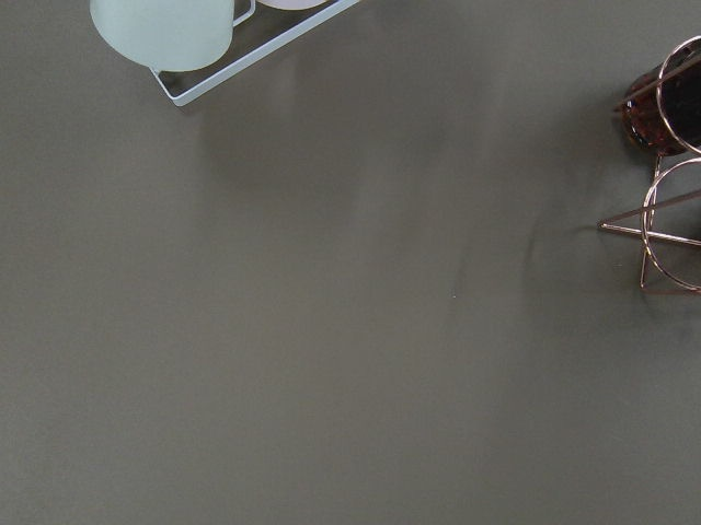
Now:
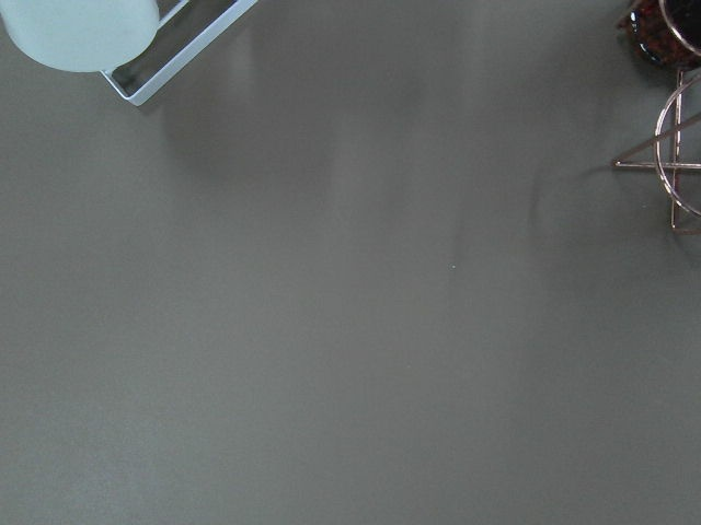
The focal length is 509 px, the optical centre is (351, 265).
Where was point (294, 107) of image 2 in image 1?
[327, 132]
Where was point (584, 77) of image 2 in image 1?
[582, 147]
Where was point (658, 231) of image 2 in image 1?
[629, 288]
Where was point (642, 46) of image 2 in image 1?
[633, 129]
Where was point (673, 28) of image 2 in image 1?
[664, 119]
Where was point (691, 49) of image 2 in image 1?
[677, 139]
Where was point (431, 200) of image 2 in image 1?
[439, 234]
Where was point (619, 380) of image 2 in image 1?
[583, 415]
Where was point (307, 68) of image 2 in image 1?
[344, 99]
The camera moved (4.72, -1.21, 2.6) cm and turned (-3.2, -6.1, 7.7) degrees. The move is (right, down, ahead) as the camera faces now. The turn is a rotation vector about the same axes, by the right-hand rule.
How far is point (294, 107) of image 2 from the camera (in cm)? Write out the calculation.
Same point in image 1: (327, 132)
Lens distortion: small
Corrected for the turn = (327, 132) rotated by (3.2, 6.1, -7.7) degrees = (361, 102)
Disparity in x = 361 − 294 = 67 px
Pixels from centre = 361 − 351 = 10 px
Depth = (focal length × move right − pixels from centre × move ahead) ÷ disparity = (509 × 4.72 − 10 × 2.6) ÷ 67 = (2402.48 − 26) ÷ 67 = 2376.48 ÷ 67 = 35.5 cm
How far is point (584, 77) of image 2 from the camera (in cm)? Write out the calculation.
Same point in image 1: (582, 147)
Lens distortion: small
Corrected for the turn = (582, 147) rotated by (3.2, 6.1, -7.7) degrees = (634, 73)
Disparity in x = 634 − 584 = 50 px
Pixels from centre = 634 − 351 = 283 px
Depth = (focal length × move right − pixels from centre × move ahead) ÷ disparity = (509 × 4.72 − 283 × 2.6) ÷ 50 = (2402.48 − 735.8) ÷ 50 = 1666.68 ÷ 50 = 33.3 cm
